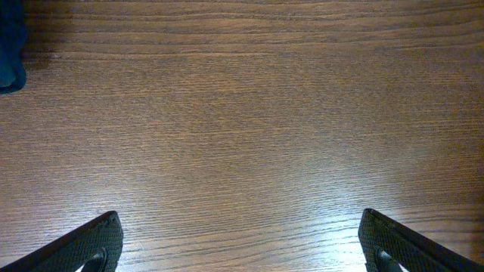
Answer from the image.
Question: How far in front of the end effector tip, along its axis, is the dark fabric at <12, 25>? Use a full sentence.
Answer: The remaining forward travel before the fingers are even with the dark fabric at <12, 25> is 3.3 inches.

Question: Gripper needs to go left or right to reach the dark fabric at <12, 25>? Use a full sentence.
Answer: To line up with the dark fabric at <12, 25>, the gripper must shift left.

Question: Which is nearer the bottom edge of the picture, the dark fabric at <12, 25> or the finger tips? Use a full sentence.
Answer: The finger tips are closer to the bottom edge than the dark fabric at <12, 25>.

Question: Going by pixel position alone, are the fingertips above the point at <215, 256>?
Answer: Yes.

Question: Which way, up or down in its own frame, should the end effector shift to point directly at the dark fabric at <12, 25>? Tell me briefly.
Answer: Go up.

